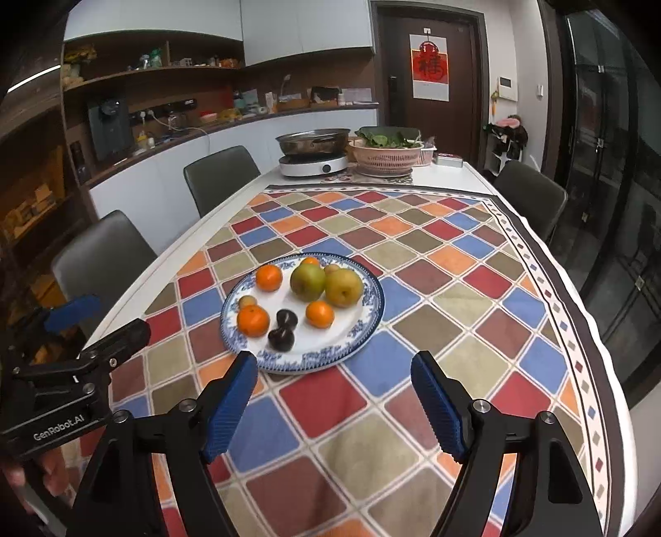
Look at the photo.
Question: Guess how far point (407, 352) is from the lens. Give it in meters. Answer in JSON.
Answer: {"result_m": 0.270}

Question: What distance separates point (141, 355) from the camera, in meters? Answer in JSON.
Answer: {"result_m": 0.283}

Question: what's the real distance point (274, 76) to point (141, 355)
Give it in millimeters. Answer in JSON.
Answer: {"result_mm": 2350}

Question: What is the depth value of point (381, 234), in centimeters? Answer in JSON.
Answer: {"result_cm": 47.1}

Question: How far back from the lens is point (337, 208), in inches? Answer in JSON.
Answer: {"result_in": 22.9}

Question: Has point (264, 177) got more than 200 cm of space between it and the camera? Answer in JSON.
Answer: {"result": false}

